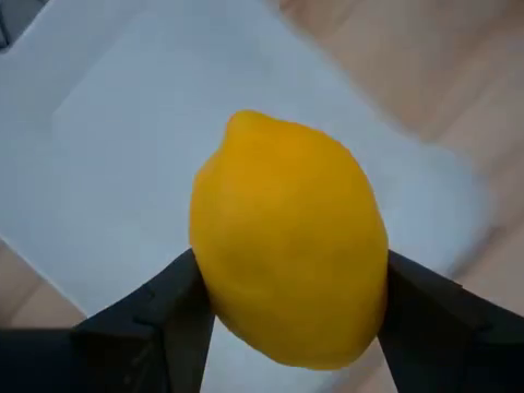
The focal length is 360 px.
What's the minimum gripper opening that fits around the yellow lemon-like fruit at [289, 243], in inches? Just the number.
1.9

